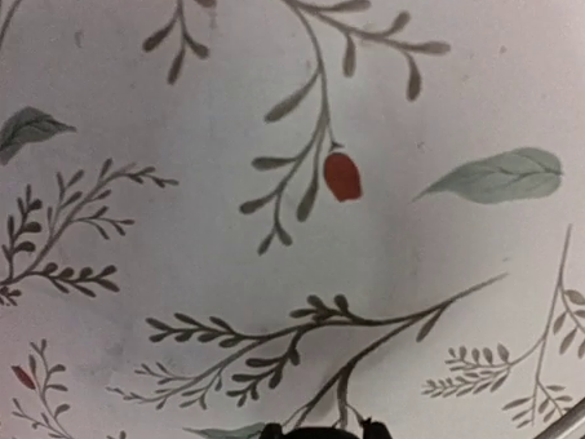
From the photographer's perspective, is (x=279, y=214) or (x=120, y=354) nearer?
(x=279, y=214)

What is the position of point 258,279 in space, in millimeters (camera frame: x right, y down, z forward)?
(-8, 14, 100)

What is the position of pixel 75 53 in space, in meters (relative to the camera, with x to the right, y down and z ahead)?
(-0.047, -0.035, 0.083)

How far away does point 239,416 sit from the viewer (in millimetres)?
122

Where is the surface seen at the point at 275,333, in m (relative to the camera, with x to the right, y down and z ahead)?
(-0.004, 0.028, 0.106)

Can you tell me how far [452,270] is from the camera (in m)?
0.09

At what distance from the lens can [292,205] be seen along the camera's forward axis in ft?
0.30

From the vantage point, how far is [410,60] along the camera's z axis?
0.08 meters

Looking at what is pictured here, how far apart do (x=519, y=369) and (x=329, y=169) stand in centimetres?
7.5

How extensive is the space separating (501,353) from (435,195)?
4.9 centimetres

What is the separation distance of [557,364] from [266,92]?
0.10 m

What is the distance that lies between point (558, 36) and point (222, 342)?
0.10 meters

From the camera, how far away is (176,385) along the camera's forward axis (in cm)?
12.0

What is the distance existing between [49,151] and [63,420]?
106 millimetres

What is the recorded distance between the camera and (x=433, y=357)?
0.341 feet

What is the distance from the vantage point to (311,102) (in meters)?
0.08

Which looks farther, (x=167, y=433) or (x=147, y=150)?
(x=167, y=433)

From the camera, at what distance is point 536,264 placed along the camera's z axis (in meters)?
0.09

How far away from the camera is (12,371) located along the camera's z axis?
132 mm

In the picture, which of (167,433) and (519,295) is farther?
(167,433)
